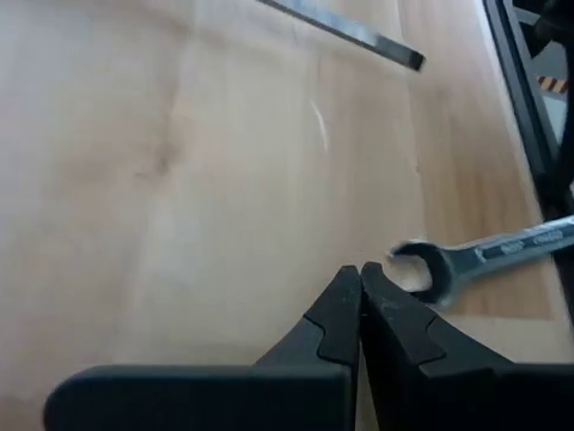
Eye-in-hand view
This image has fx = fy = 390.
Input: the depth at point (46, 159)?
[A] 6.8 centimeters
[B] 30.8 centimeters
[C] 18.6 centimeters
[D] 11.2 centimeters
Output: [D]
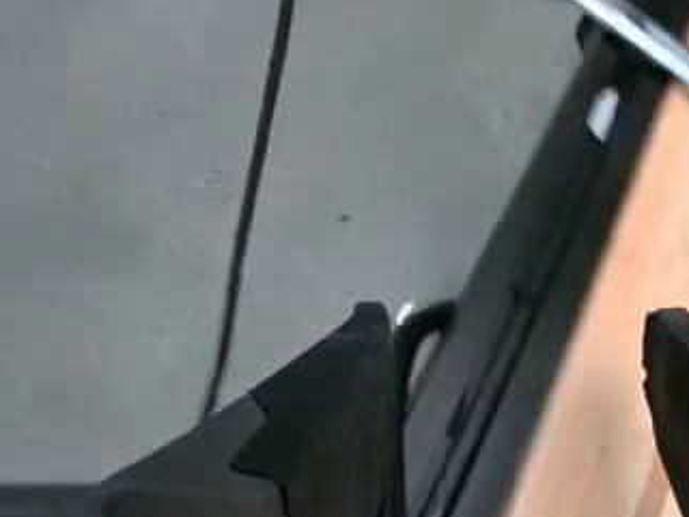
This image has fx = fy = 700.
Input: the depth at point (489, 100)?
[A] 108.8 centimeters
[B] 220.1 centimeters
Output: [A]
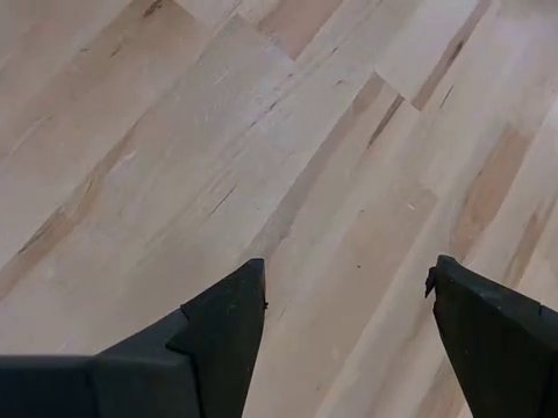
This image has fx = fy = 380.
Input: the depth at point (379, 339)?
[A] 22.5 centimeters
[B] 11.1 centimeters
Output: [A]
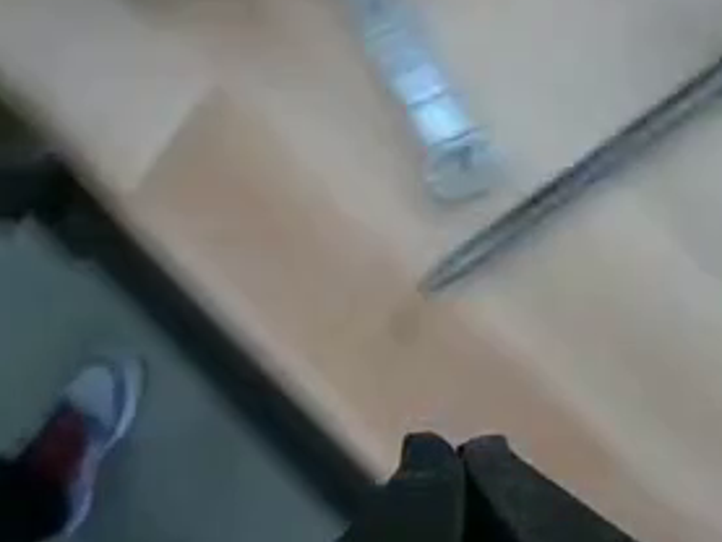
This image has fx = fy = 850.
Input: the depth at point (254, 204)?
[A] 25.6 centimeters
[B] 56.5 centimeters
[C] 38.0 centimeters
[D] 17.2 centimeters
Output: [A]
